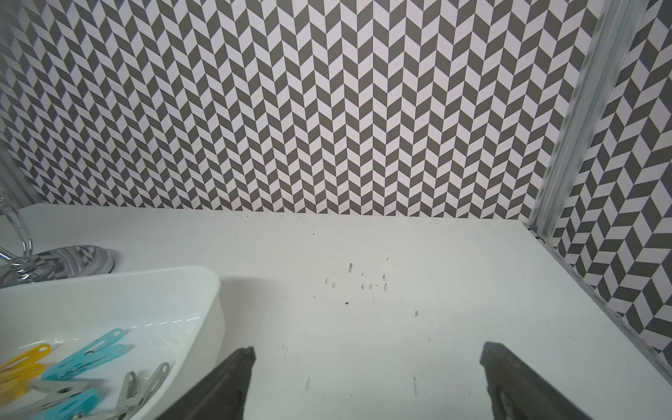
What's the planar correction from the current tool axis to the light blue clothespin seen at 96,353?
=> Left: 0.266 m, down: 0.140 m.
How far ahead of your fingertips is the light blue clothespin seen at 96,353, counting only the way the gripper faces?
=> 0.095 m.
